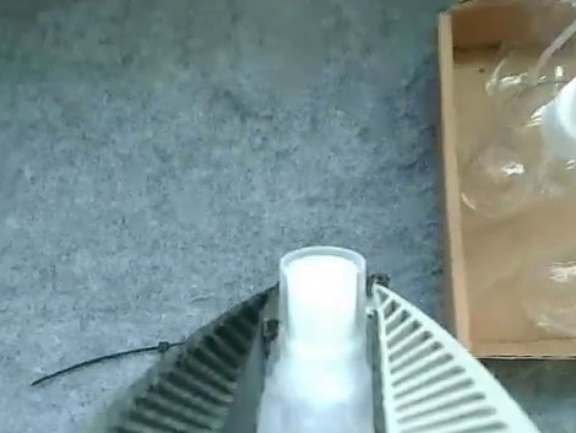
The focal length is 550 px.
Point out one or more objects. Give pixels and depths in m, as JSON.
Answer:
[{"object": "thin black strip", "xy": [96, 361], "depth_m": 0.298}]

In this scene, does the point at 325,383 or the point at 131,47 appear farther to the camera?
the point at 131,47

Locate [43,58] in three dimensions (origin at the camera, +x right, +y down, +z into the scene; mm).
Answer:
(-138, -89, 318)

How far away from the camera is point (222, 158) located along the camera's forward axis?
0.975 feet

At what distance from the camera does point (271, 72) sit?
297 millimetres

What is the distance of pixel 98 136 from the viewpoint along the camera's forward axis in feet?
1.015

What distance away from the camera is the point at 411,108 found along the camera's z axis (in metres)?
0.284

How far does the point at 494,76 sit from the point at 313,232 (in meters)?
0.120

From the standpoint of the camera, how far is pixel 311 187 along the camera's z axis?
0.945 feet

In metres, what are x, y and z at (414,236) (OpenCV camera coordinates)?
(0.064, 0.010, 0.278)

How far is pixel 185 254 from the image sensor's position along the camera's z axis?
296 mm

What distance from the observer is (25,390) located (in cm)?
30.3

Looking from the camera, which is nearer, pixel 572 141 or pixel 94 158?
pixel 572 141

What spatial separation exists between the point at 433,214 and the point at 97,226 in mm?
179

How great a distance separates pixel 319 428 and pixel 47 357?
22.5 centimetres

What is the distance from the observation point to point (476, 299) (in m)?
0.268

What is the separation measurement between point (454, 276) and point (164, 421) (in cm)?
16.9
